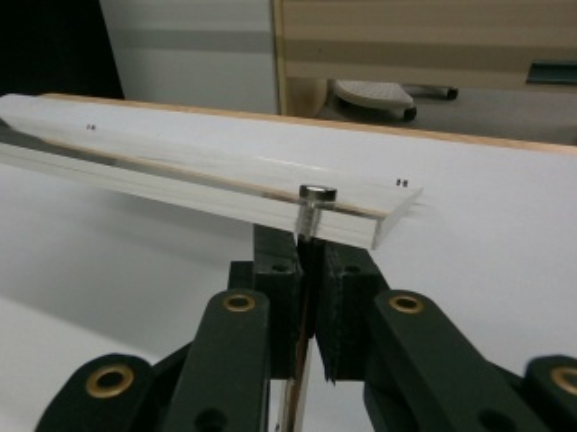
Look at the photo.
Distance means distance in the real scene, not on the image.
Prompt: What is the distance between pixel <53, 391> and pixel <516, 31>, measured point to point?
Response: 1320 millimeters

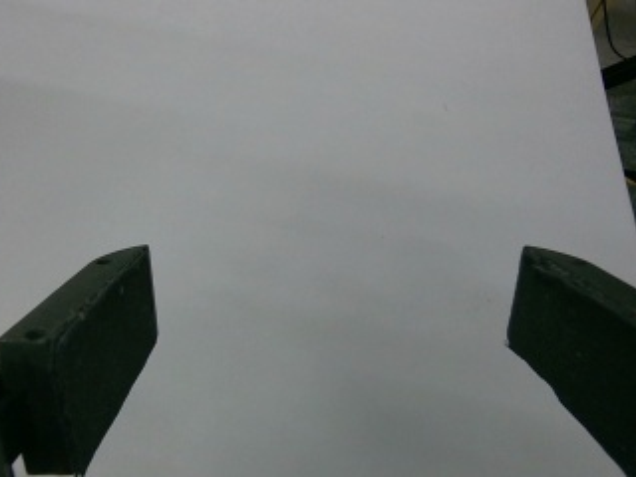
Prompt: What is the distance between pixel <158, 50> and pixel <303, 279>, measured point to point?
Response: 165 millimeters

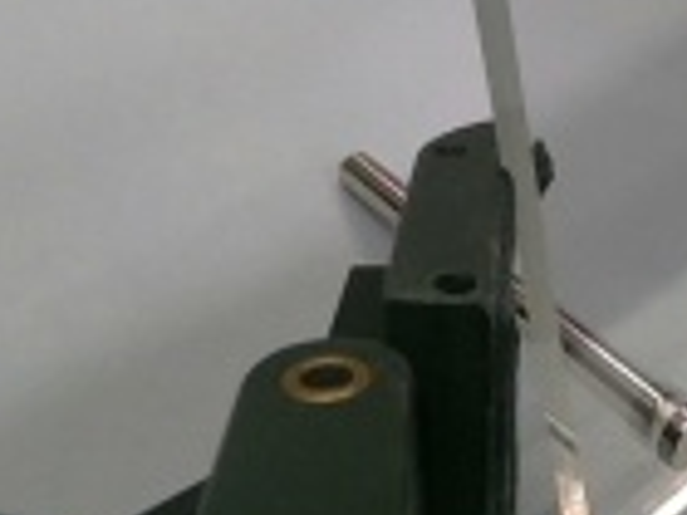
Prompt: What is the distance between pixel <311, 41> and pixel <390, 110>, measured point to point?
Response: 19 millimeters

